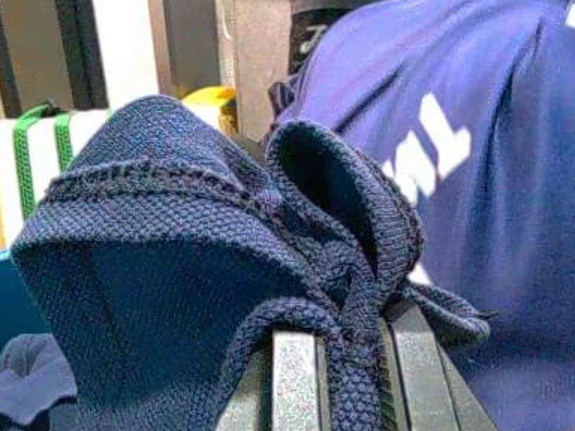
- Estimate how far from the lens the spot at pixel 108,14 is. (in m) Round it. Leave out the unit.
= 1.06
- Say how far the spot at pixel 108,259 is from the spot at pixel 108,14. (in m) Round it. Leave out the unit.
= 1.06
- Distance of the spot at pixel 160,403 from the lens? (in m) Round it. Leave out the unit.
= 0.11
